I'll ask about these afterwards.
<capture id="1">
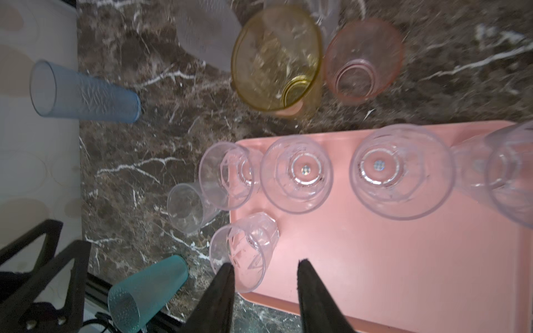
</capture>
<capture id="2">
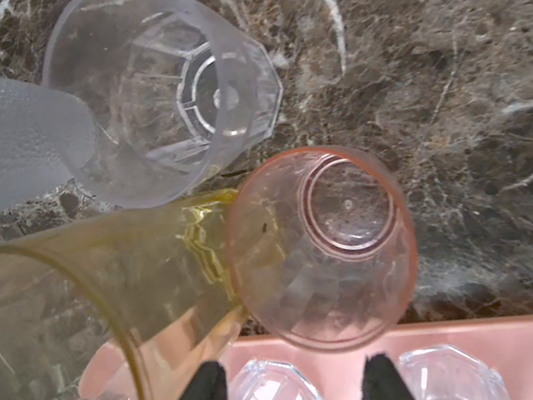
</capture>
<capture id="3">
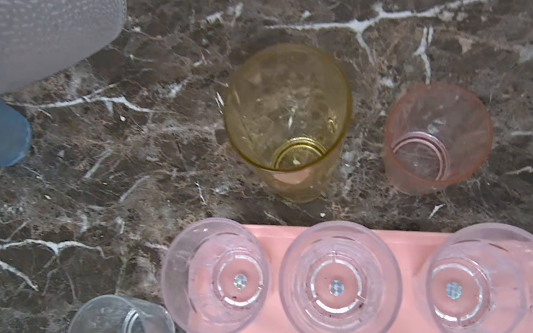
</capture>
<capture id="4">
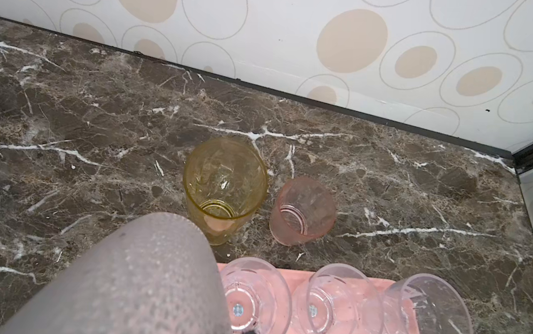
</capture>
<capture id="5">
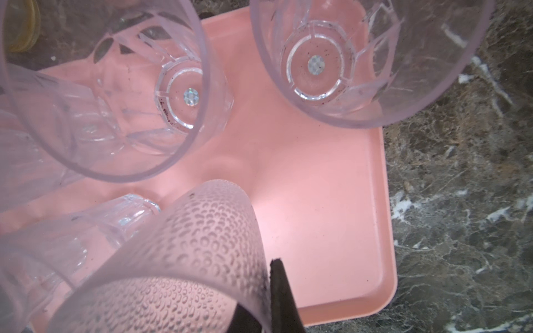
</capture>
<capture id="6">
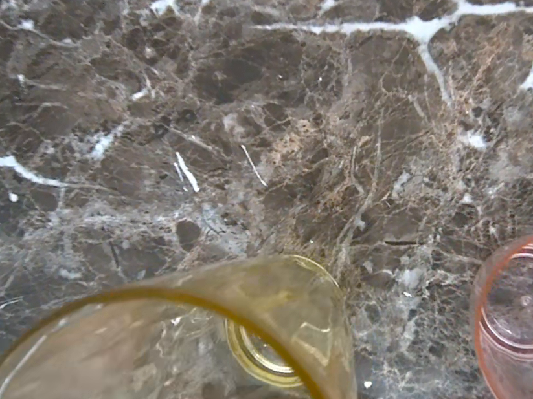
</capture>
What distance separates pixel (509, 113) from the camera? 219 mm
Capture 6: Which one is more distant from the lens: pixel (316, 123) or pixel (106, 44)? pixel (106, 44)
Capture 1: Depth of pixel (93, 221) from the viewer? 513 mm
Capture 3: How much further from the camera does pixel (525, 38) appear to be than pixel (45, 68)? 159 mm
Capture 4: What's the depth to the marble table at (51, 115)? 396 mm
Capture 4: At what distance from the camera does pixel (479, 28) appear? 449 mm
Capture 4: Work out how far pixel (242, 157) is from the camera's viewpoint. 296 mm
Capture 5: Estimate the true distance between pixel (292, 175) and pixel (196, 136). 108 mm
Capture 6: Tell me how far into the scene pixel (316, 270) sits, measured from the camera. 247 mm
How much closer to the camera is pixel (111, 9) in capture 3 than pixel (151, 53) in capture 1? 155 mm
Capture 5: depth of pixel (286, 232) 181 mm
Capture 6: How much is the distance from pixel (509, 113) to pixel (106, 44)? 251 mm
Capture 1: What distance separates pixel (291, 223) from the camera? 307 mm
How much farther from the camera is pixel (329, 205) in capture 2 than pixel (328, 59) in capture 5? 89 mm
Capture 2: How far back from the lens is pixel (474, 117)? 199 mm
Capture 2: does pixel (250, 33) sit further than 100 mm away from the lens yes
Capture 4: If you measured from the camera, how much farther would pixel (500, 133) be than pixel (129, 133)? 185 mm
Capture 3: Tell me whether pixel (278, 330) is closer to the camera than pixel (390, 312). no
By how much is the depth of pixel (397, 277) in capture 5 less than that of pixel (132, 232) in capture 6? 117 mm
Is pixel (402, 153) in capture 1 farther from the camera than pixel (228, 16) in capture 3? no
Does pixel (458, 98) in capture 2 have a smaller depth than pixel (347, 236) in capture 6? yes
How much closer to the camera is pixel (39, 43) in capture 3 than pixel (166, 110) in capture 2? 50 mm
